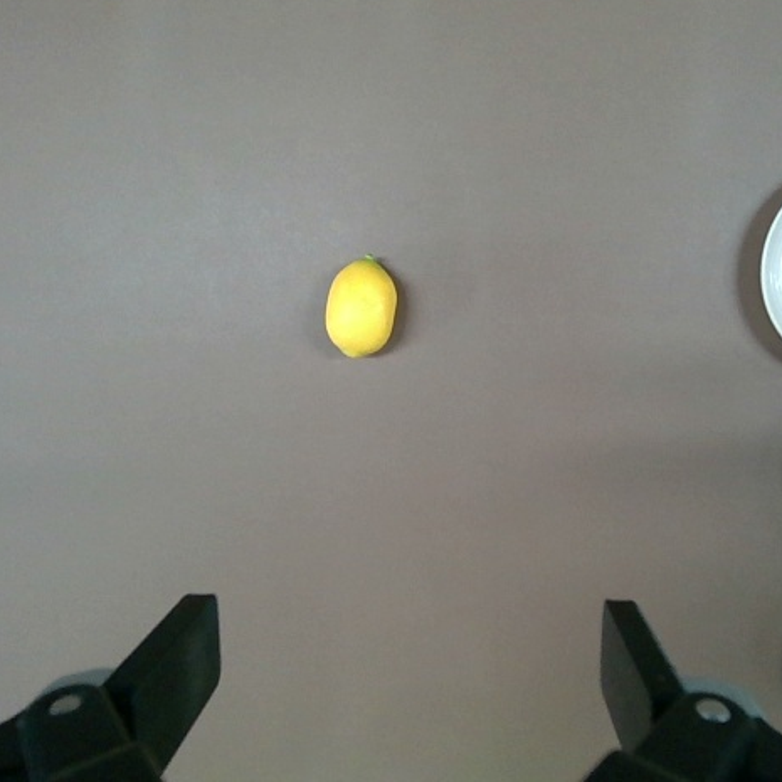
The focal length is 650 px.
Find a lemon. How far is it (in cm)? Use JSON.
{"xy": [364, 298], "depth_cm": 57.2}
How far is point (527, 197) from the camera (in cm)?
60.8
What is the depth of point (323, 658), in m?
0.676
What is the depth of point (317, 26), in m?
0.594
